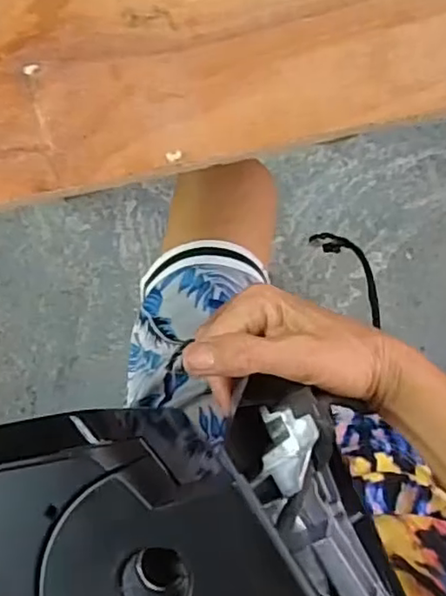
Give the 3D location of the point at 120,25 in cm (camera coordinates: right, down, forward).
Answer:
(-5.1, -13.6, 29.8)

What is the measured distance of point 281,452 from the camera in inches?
11.57

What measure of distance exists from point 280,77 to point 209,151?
0.05 meters

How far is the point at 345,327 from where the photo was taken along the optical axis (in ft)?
1.08

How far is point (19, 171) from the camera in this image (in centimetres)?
29.2

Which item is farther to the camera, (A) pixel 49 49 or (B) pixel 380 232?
(B) pixel 380 232

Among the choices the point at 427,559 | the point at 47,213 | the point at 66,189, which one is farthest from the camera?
the point at 47,213

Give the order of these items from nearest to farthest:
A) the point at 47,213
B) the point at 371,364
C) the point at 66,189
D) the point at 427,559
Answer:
the point at 66,189 < the point at 371,364 < the point at 427,559 < the point at 47,213

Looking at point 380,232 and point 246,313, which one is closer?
point 246,313

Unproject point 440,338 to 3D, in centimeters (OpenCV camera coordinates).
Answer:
(37.3, 7.0, 102.4)

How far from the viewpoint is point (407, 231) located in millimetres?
1047

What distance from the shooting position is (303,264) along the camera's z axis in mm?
1039

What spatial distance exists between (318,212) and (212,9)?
765mm

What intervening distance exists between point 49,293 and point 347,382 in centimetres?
78.3

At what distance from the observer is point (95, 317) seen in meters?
1.03

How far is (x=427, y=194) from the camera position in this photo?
1042 millimetres

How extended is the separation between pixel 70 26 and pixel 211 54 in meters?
0.07

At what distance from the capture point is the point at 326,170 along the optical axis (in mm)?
1048

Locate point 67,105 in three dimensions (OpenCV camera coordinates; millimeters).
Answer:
(-75, -93, 295)

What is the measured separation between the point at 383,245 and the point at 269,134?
0.80 m

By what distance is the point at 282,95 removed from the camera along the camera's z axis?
294 mm

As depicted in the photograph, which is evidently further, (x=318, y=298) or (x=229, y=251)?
(x=318, y=298)

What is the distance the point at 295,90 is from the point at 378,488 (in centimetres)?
32.0
